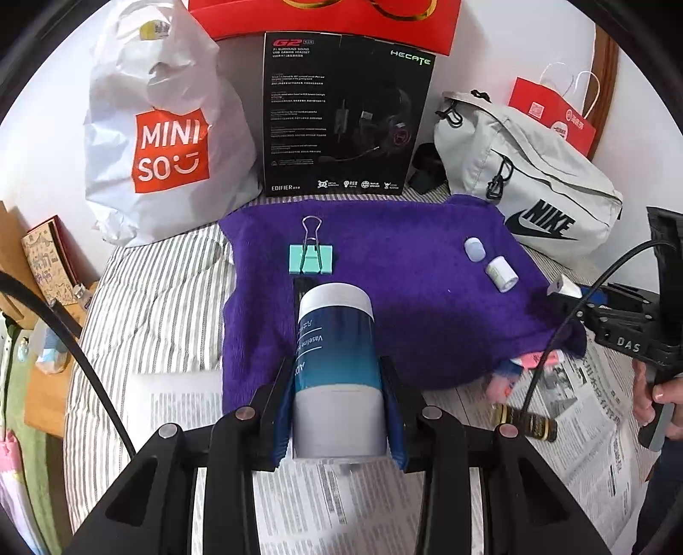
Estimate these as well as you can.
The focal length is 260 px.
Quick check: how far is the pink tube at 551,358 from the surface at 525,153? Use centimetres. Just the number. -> 28.1
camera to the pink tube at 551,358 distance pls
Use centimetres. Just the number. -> 20.3
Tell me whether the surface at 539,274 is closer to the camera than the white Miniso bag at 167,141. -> Nope.
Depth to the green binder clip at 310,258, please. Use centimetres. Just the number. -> 24.9
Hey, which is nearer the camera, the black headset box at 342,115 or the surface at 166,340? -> surface at 166,340
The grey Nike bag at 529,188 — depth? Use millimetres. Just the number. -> 274
